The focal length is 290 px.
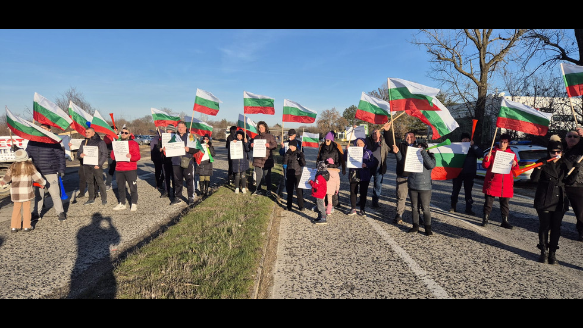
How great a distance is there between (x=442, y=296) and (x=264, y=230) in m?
3.17

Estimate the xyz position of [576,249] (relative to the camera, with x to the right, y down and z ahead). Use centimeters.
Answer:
(486, 146, 494)

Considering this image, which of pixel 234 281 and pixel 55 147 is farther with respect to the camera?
pixel 55 147

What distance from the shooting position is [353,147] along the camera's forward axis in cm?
700

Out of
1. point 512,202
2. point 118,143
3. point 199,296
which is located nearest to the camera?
point 199,296

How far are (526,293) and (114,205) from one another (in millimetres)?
8546

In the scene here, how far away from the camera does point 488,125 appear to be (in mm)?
27531

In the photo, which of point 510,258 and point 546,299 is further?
point 510,258

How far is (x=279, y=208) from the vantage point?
7668 mm

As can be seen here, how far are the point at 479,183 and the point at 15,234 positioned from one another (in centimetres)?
1451

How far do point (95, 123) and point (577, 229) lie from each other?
37.8 ft

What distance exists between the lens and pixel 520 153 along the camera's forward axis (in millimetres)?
11508

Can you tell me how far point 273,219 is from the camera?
665cm

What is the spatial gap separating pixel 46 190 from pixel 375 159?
10.2 m

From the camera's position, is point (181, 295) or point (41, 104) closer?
point (181, 295)

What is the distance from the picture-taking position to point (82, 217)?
652 cm

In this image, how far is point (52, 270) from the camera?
4.00m

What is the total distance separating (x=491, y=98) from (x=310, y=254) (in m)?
24.7

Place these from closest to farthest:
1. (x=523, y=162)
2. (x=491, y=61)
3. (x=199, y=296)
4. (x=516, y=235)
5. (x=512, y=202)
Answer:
(x=199, y=296) < (x=516, y=235) < (x=512, y=202) < (x=523, y=162) < (x=491, y=61)

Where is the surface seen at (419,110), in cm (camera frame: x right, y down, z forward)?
(278, -117, 629)

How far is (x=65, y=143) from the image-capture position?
10188 millimetres

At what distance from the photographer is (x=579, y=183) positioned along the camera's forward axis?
466cm

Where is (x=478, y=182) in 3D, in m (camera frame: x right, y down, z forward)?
(7.95, 0.79, 12.31)
